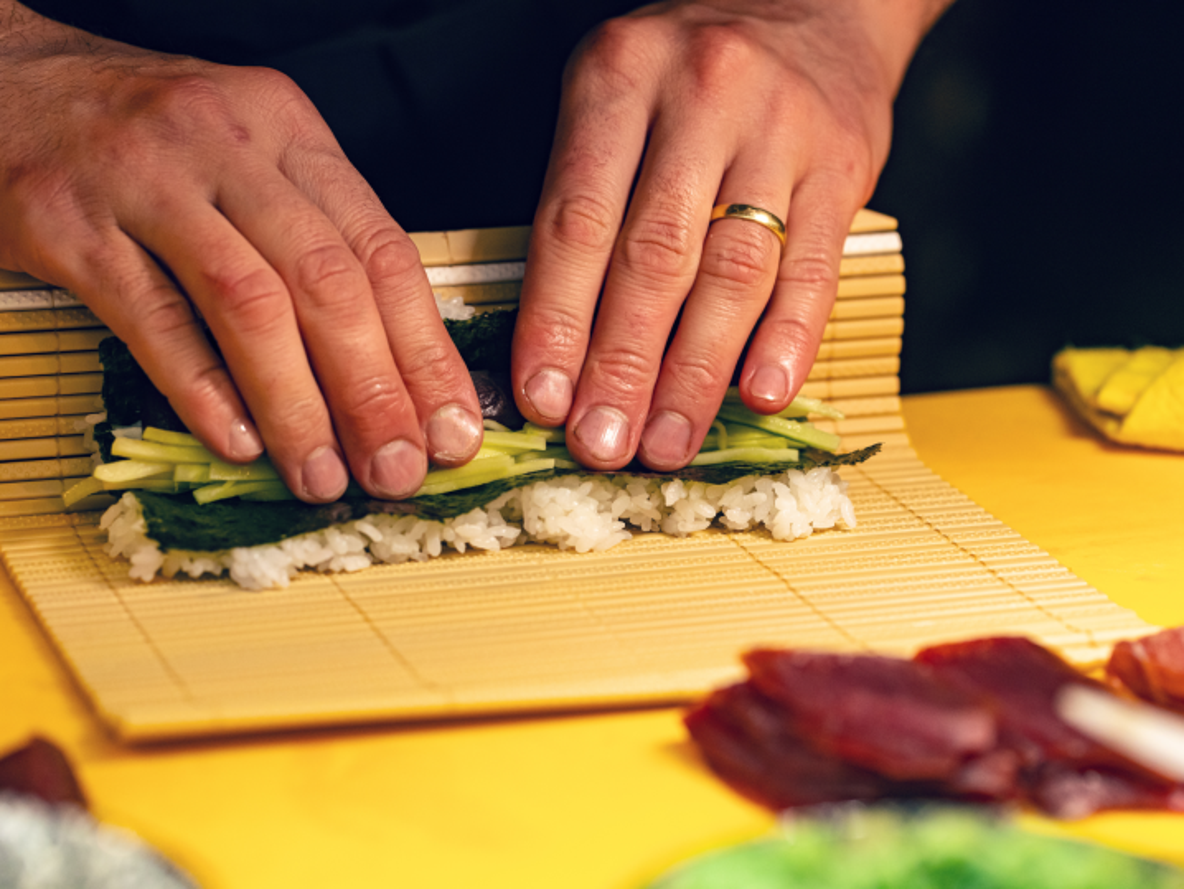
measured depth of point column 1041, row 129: 26.0 in
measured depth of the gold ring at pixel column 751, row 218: 18.4 in
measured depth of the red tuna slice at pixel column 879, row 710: 13.4 in
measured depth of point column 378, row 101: 21.6 in
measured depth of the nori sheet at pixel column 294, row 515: 17.2 in
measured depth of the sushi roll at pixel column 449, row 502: 17.5 in
